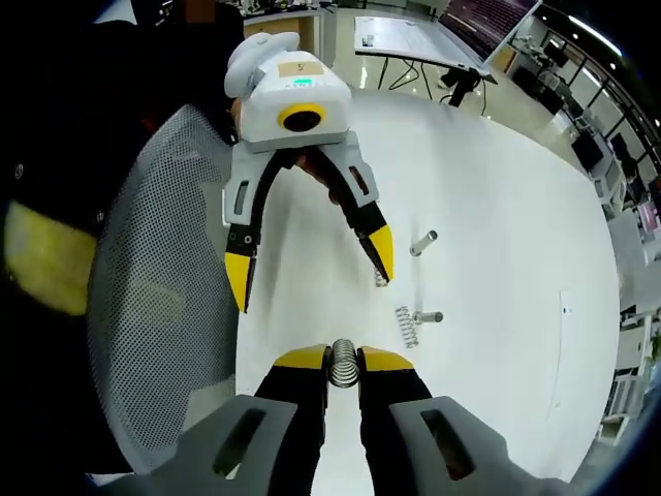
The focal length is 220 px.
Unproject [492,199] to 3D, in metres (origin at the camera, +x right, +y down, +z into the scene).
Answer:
(0.273, -0.094, 0.314)

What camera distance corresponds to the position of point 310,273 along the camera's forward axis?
0.881ft

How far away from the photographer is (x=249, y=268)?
15.3cm

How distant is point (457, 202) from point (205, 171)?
14.40 inches

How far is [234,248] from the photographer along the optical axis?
0.15m

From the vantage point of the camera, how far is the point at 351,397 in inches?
8.74

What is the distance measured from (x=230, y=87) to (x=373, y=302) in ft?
0.84

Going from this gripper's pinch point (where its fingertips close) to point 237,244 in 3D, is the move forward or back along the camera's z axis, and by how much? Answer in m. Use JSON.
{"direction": "forward", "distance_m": 0.023}

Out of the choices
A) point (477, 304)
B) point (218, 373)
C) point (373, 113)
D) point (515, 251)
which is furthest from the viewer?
point (373, 113)

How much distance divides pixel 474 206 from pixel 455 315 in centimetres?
18.3

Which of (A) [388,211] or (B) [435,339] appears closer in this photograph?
(B) [435,339]

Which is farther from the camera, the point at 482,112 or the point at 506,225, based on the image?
the point at 482,112

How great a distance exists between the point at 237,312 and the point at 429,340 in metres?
0.26

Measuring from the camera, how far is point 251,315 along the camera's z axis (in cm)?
25.1

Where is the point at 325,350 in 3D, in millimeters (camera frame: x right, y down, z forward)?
(-7, 52, 109)

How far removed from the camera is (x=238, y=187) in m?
0.15

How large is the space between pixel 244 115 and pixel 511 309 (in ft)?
1.31

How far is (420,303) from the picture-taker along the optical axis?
0.851 feet

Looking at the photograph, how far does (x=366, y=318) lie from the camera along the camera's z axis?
0.25 metres

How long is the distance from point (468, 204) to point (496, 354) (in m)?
0.24

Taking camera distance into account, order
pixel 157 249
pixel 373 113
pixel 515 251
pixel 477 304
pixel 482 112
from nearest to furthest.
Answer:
pixel 157 249, pixel 477 304, pixel 515 251, pixel 373 113, pixel 482 112

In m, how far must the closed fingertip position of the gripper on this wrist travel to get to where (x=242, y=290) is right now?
0.09

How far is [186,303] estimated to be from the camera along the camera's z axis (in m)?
0.21

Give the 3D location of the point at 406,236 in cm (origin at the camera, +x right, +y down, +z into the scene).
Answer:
(9.1, -2.2, 28.7)

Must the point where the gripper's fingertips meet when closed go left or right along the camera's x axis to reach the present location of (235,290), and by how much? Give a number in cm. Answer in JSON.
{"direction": "left", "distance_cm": 8.3}

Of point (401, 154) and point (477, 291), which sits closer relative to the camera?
point (477, 291)

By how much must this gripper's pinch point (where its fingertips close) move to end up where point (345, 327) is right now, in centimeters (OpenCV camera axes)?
(0.3, 2.6, 12.4)
